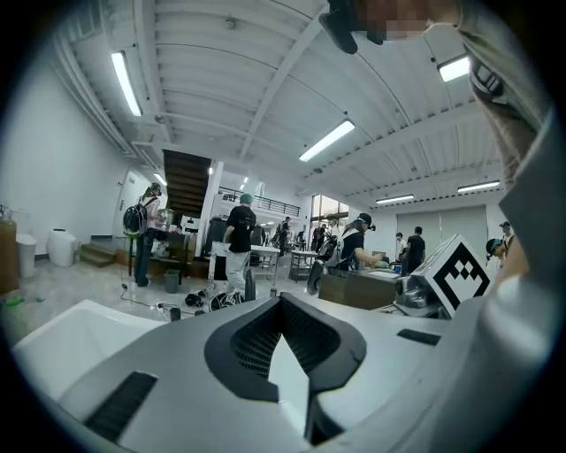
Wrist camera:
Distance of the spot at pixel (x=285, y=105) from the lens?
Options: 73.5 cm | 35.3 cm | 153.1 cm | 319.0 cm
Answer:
153.1 cm
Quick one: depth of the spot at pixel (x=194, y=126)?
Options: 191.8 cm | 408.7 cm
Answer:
191.8 cm
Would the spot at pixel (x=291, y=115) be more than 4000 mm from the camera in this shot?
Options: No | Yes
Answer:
No
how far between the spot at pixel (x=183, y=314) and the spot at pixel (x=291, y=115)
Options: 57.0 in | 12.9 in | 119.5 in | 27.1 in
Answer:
119.5 in
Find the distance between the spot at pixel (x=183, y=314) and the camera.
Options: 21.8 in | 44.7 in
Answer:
44.7 in
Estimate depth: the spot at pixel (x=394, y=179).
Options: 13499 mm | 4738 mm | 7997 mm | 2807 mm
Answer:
2807 mm
